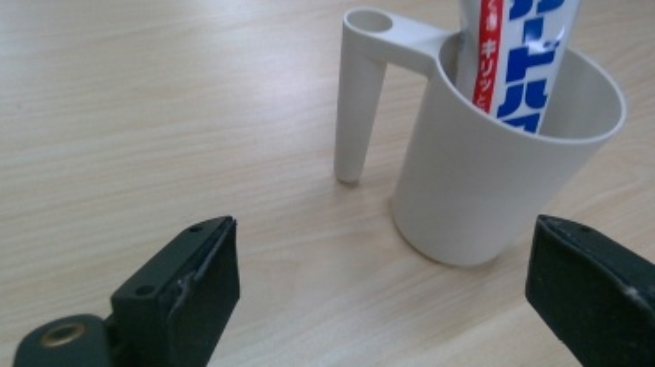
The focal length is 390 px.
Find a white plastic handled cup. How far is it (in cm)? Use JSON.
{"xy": [487, 171], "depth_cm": 14.8}
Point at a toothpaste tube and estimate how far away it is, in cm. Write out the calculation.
Position in the image: (515, 31)
Edge pixels: (459, 62), (558, 66)
Apparent size = sqrt((558 - 459)^2 + (66 - 62)^2) = 99 px
Real size: about 3.7 cm
Depth = focal length * real size / apparent size = 390 * 3.7 / 99 = 14.6 cm
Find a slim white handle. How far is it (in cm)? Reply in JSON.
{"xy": [384, 39], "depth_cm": 15.4}
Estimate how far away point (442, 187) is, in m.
0.17
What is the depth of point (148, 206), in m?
0.21
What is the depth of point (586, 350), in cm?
7.8
